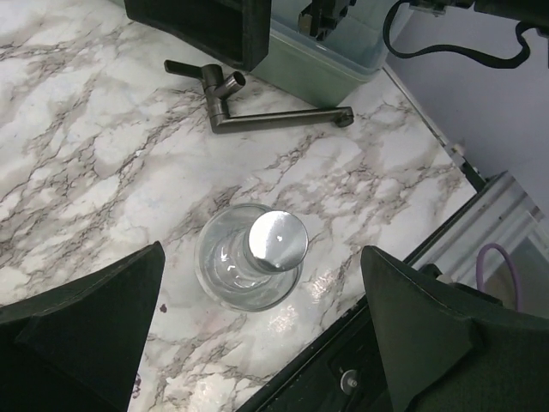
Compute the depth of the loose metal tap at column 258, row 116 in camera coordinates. Depth: 42.8 centimeters.
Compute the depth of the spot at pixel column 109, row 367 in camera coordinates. Depth: 10.1 centimeters.
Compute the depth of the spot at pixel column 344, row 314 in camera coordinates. Depth: 42.6 centimeters.
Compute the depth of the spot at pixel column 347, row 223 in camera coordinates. Depth: 45.3 centimeters.
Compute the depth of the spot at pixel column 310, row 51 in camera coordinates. Depth: 36.1 centimeters.
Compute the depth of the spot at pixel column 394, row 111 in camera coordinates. Depth: 50.9 centimeters.
